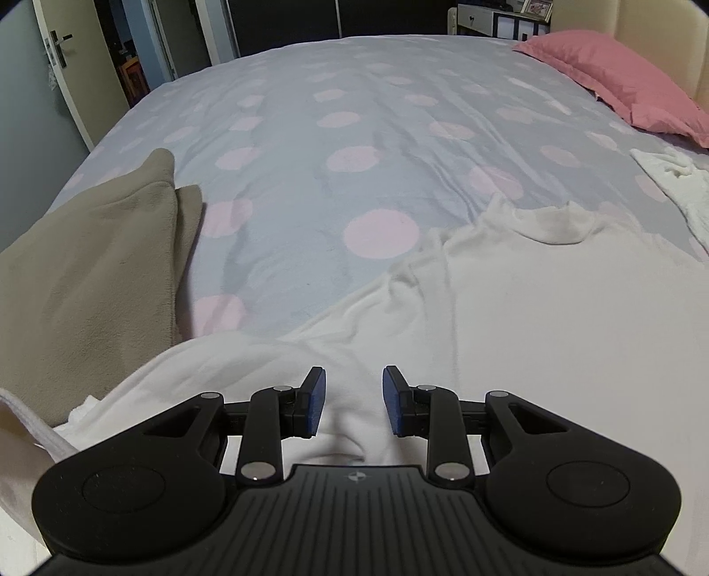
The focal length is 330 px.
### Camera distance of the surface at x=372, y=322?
~26 centimeters.

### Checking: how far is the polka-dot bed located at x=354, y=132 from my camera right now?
~46 centimeters.

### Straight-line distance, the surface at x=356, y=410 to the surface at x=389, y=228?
~19 centimeters.

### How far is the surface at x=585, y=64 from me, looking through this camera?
~65 centimeters.

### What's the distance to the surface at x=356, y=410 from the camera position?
~19 centimeters.

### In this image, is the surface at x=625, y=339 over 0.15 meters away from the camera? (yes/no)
Yes.

